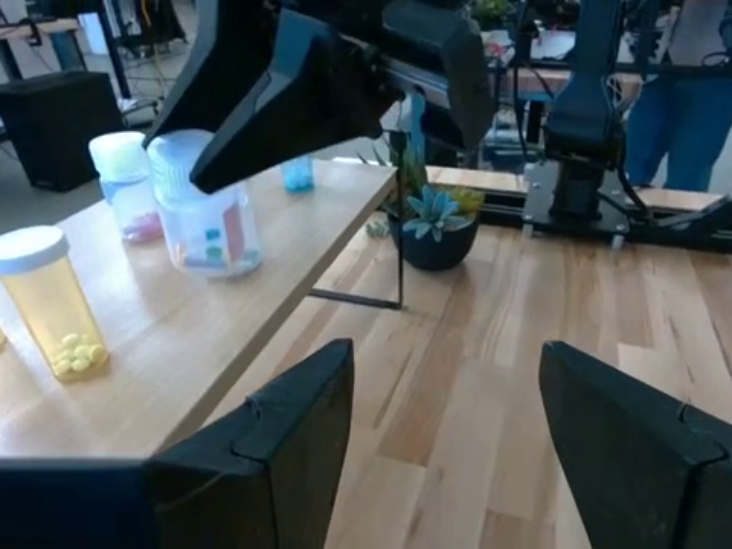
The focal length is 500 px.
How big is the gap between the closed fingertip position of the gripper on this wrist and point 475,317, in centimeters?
38.5

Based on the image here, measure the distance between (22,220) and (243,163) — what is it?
3088 mm

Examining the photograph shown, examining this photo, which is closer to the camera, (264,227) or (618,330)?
(264,227)

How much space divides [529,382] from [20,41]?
4.26 meters

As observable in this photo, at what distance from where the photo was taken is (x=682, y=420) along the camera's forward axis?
0.07 metres

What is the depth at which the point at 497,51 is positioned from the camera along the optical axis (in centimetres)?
163.6

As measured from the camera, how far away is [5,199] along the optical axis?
300.9 centimetres

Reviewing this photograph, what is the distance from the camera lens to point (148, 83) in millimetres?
4565

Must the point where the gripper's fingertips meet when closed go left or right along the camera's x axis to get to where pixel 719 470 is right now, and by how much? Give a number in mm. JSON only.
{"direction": "right", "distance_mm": 21}

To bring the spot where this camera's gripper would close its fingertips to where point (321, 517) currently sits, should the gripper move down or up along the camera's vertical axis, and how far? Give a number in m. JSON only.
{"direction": "down", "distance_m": 0.019}

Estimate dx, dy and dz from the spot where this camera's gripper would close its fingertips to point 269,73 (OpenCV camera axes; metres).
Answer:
(-0.059, -0.102, 0.098)

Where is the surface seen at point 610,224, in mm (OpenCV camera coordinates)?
(298, -61, 576)

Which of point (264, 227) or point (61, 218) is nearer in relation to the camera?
point (264, 227)

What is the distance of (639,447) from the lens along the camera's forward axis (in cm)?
6.7

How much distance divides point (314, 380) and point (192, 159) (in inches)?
6.73

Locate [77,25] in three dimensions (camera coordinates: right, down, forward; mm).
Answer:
(-1935, -1681, 3508)

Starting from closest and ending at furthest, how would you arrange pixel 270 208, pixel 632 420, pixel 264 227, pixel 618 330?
pixel 632 420, pixel 264 227, pixel 270 208, pixel 618 330

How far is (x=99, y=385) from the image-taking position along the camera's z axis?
0.730ft

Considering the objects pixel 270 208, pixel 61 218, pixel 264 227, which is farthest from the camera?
pixel 61 218

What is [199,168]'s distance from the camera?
0.696ft

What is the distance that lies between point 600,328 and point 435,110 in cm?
33.5

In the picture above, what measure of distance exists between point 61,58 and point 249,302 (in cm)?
411.5

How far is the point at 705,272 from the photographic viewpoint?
0.52m

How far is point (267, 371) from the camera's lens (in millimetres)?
438

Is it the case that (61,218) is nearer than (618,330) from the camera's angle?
No

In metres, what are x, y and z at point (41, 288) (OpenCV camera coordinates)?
(-0.126, 0.006, 0.204)

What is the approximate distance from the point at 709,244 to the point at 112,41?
4.44 meters
